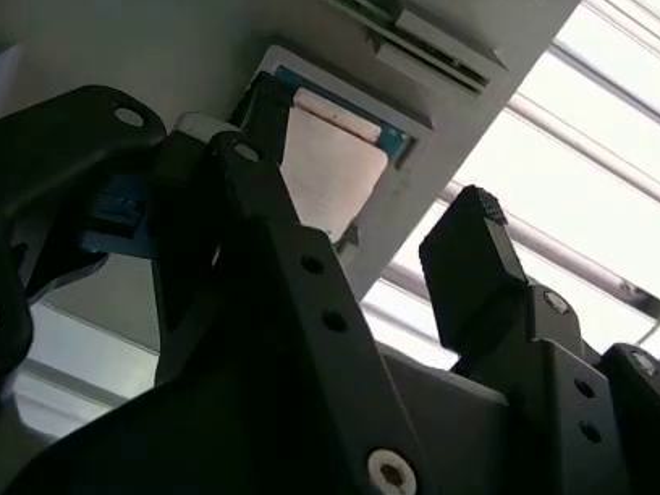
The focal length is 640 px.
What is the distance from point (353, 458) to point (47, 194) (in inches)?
2.16

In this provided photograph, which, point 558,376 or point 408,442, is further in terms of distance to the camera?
point 558,376

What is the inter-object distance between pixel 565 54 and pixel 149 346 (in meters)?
0.19

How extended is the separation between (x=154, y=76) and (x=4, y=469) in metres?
0.16

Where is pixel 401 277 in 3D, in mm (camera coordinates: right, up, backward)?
(27, -11, -247)

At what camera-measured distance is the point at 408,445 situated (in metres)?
0.07

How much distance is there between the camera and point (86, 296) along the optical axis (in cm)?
24.4

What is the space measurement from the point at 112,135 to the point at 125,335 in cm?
17.1

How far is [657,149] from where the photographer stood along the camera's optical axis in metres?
0.22

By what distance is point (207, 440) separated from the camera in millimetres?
72

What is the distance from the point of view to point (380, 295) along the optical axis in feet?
0.82

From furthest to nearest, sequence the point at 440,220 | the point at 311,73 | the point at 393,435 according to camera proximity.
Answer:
the point at 311,73, the point at 440,220, the point at 393,435

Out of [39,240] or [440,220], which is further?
[440,220]

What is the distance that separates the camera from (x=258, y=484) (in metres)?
0.07

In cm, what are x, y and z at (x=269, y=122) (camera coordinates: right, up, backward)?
(-1.3, 2.6, -13.4)

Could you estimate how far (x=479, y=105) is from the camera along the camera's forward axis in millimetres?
202

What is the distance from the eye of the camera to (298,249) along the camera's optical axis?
92mm

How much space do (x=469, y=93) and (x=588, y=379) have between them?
9.9 centimetres

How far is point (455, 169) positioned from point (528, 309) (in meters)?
0.10

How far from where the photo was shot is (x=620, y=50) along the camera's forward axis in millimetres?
200

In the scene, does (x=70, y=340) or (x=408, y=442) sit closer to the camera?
(x=408, y=442)

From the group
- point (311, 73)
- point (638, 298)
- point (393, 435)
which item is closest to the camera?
point (393, 435)

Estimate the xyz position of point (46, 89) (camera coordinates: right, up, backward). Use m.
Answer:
(-0.091, 0.051, -0.201)
